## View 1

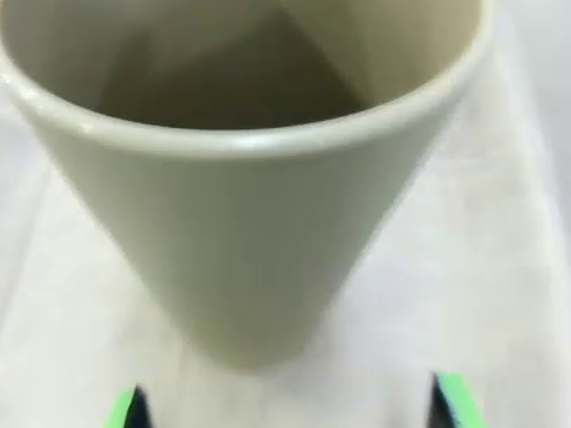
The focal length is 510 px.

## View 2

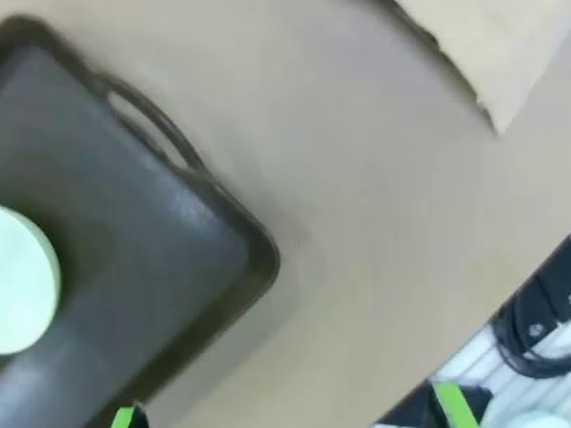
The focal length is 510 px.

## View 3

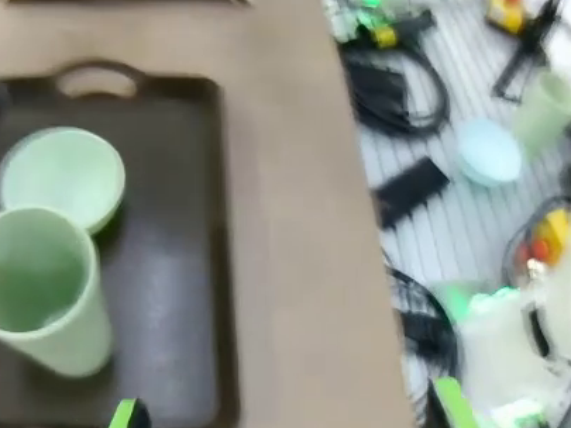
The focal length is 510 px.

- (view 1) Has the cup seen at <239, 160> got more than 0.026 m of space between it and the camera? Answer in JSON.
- {"estimate": true}
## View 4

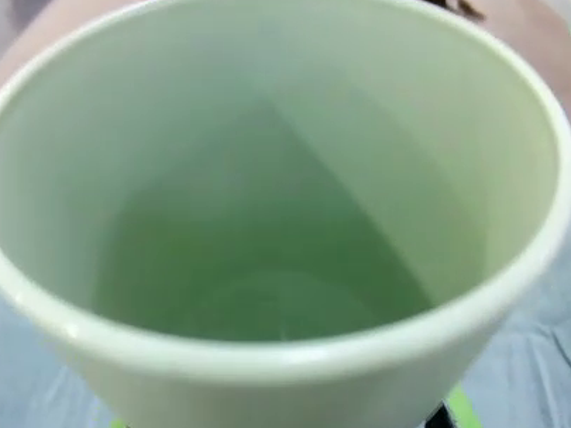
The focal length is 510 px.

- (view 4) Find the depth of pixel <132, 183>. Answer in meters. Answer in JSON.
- {"estimate_m": 0.113}
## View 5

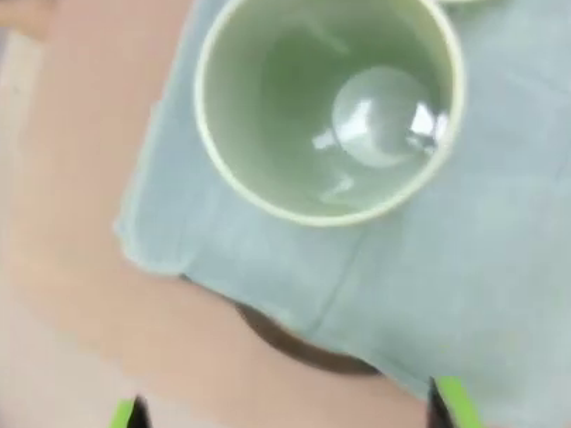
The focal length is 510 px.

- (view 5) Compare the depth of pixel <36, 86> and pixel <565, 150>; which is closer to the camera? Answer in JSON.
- {"estimate": "pixel <565, 150>"}
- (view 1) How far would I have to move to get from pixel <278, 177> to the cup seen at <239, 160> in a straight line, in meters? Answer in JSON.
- {"estimate_m": 0.007}
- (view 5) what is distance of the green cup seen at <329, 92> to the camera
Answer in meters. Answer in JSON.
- {"estimate_m": 0.304}
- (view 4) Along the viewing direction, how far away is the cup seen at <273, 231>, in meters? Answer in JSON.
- {"estimate_m": 0.137}
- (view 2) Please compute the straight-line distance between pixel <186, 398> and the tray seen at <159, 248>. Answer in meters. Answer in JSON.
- {"estimate_m": 0.134}
